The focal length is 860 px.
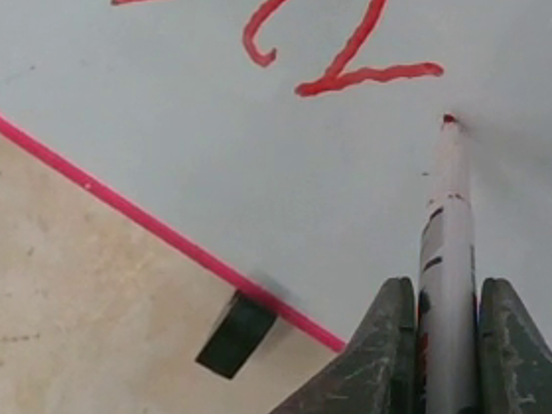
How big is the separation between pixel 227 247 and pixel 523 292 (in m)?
0.09

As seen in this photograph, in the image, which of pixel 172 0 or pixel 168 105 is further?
pixel 168 105

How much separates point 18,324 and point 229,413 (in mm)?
74

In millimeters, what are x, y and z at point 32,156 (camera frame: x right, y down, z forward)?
(-76, -17, 302)

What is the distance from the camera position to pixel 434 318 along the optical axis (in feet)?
0.37

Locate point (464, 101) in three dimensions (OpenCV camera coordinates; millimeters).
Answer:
(40, -23, 180)

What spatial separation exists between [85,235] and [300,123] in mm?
117

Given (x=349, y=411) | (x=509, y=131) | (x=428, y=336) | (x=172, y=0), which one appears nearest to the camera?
(x=349, y=411)

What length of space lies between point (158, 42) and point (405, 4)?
0.07 meters

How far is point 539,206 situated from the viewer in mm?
189

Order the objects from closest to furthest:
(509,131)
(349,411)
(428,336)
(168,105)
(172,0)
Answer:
(349,411)
(428,336)
(509,131)
(172,0)
(168,105)

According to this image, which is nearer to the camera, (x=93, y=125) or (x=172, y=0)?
(x=172, y=0)

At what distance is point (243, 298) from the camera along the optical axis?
261 millimetres

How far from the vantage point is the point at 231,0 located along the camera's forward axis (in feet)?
0.64

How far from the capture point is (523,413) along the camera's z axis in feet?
0.27

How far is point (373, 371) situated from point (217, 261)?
0.572 feet

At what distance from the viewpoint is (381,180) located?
0.21m

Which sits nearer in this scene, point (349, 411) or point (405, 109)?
point (349, 411)

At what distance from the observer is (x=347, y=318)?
25.5 cm

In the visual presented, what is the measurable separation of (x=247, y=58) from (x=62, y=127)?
75mm

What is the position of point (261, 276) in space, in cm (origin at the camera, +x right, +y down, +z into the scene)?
(-0.3, 2.1, 26.1)

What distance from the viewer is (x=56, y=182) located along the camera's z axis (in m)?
0.30

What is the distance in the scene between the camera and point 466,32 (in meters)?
0.17
